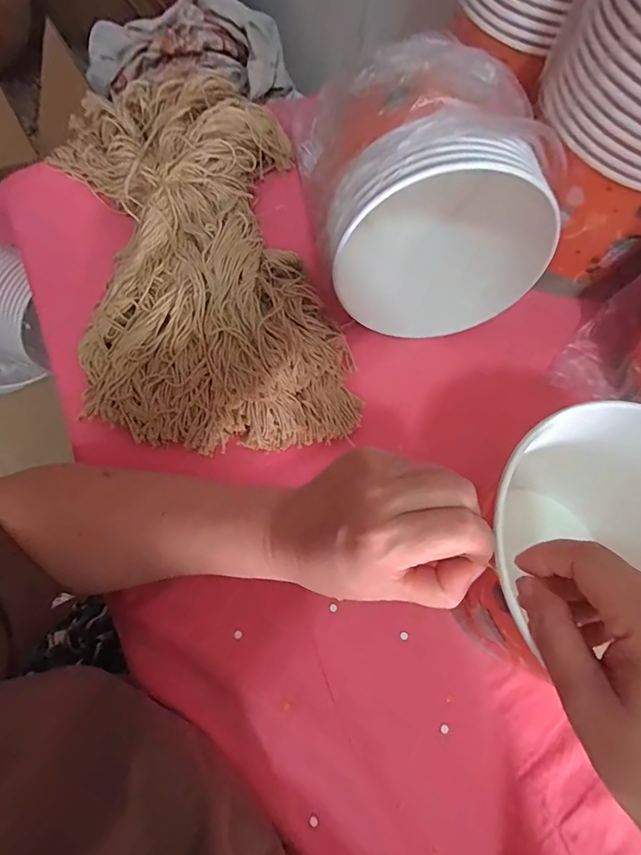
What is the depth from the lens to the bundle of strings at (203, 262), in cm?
39.1
